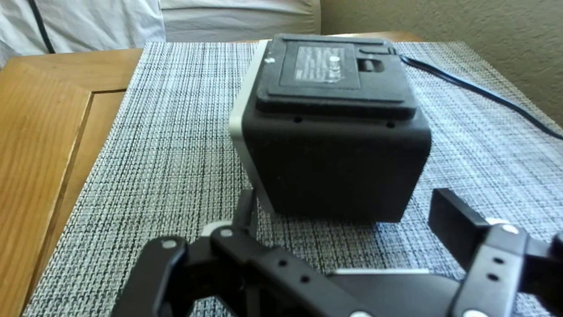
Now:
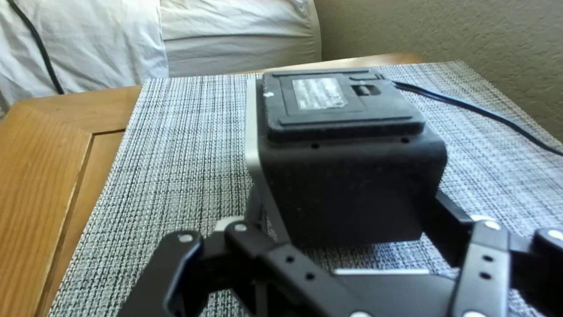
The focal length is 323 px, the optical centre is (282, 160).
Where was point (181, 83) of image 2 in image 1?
[183, 48]
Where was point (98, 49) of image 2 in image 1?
[94, 14]
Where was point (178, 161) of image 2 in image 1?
[180, 121]
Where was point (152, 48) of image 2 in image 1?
[150, 16]
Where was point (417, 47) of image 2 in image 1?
[417, 30]
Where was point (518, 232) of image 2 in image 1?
[509, 198]
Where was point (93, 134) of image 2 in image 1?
[92, 93]
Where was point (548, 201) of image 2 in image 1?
[538, 172]
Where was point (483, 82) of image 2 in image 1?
[482, 63]
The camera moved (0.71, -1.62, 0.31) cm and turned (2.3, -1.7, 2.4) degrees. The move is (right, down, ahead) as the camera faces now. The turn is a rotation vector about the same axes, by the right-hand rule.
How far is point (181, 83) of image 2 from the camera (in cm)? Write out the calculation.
In image 1: (183, 48)
Lens distortion: small
With the camera's turn undone = (183, 48) rotated by (-2.3, 1.7, -2.4) degrees = (190, 67)
Shift in y = 67 - 83 = -16 px
Pixels from centre = 67 - 160 = -93 px
Depth = (focal length * move down - pixels from centre * move ahead) / shift = (323 * (-1.62) - (-93) * 0.31) / (-16) = (-523.26 - (-28.83)) / (-16) = -494.43 / (-16) = 30.9 cm
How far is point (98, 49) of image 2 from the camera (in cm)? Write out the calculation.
In image 1: (94, 14)
Lens distortion: small
With the camera's turn undone = (94, 14) rotated by (-2.3, 1.7, -2.4) degrees = (104, 39)
Shift in y = 39 - 49 = -10 px
Pixels from centre = 39 - 160 = -121 px
Depth = (focal length * move down - pixels from centre * move ahead) / shift = (323 * (-1.62) - (-121) * 0.31) / (-10) = (-523.26 - (-37.51)) / (-10) = -485.75 / (-10) = 48.6 cm
